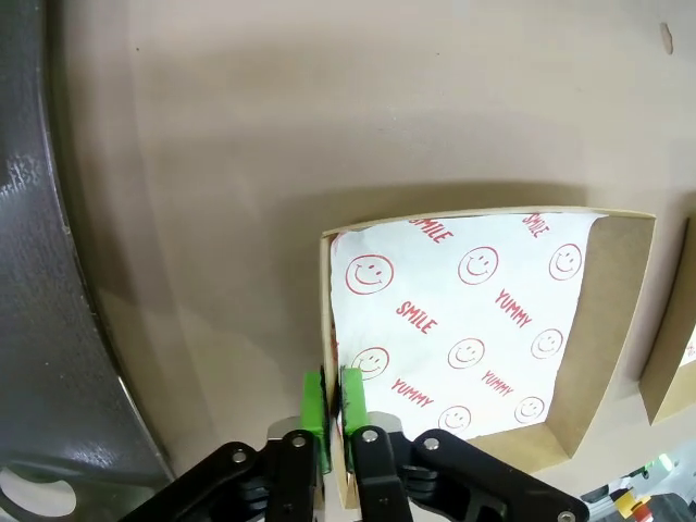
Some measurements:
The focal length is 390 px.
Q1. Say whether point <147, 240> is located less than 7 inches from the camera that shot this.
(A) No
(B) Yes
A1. B

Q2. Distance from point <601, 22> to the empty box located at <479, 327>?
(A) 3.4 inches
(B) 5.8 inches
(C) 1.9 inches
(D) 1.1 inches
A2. B

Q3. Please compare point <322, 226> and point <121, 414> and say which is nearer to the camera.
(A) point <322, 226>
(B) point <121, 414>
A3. A

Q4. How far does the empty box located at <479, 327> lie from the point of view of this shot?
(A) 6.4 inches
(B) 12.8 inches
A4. A

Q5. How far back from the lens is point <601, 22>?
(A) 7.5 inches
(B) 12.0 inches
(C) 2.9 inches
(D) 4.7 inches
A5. D

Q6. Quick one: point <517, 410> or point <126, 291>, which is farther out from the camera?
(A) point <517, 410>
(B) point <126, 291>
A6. A

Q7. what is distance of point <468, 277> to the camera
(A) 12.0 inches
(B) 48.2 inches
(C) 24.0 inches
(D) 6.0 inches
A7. D

